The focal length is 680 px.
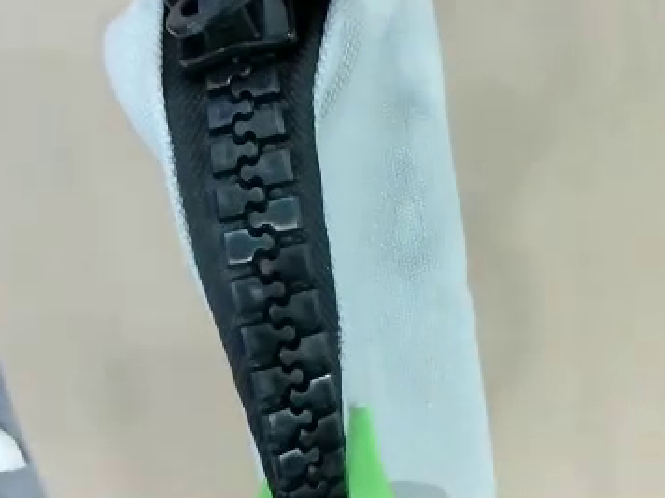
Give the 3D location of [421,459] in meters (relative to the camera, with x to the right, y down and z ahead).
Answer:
(0.026, 0.060, 0.188)

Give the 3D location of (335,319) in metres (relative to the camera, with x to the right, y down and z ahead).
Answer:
(0.001, 0.012, 0.117)

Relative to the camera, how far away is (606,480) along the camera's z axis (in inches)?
14.74

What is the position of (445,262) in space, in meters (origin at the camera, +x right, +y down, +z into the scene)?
(0.029, 0.003, 0.174)

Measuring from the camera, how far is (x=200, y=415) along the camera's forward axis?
378 mm

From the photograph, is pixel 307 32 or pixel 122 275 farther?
pixel 122 275

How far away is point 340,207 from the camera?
0.159 m

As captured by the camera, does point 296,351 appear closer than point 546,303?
Yes

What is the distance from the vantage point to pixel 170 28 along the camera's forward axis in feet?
0.366

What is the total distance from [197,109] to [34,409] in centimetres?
34.1

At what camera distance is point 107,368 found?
376 millimetres

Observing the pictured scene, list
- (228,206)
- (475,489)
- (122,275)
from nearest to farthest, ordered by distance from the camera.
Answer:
(228,206) < (475,489) < (122,275)

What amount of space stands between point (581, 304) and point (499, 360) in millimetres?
54

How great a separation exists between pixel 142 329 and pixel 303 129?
0.927 ft

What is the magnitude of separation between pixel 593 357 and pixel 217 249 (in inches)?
11.78

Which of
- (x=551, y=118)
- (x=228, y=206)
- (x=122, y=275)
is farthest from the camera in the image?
(x=122, y=275)

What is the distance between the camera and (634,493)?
37.6cm

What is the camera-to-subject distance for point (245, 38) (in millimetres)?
109

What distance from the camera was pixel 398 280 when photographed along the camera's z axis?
0.170m

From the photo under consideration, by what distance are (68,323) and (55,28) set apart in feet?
0.547

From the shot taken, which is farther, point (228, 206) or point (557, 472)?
point (557, 472)

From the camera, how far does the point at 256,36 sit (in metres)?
0.108
